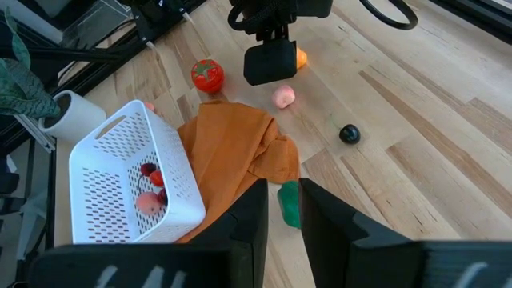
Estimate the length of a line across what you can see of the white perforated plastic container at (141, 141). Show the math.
Real span ~ 17.5 cm
Opposite edges: (69, 174), (190, 169)
Apparent span = sqrt((190 - 69)**2 + (174 - 169)**2) = 121 px
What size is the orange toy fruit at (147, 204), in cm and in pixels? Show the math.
Real span ~ 3.2 cm
Opposite edges: (140, 211), (157, 195)
Apparent span = sqrt((157 - 140)**2 + (211 - 195)**2) = 23 px
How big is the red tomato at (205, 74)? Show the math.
Real span ~ 5.6 cm
Opposite edges: (195, 64), (220, 88)
Apparent span = sqrt((220 - 195)**2 + (88 - 64)**2) = 35 px
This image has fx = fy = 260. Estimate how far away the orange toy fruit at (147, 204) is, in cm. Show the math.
Distance from the camera = focal length * real span / apparent span = 260 * 3.2 / 23 = 36.2 cm
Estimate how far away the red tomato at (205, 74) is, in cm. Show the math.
Distance from the camera = focal length * real span / apparent span = 260 * 5.6 / 35 = 41.6 cm
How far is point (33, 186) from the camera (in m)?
1.852
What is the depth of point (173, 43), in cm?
57.3
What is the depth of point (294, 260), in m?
0.293
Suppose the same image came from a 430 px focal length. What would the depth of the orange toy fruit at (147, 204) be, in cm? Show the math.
Distance from the camera = focal length * real span / apparent span = 430 * 3.2 / 23 = 59.8 cm
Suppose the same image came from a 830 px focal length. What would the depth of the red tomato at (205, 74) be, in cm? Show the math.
Distance from the camera = focal length * real span / apparent span = 830 * 5.6 / 35 = 132.8 cm
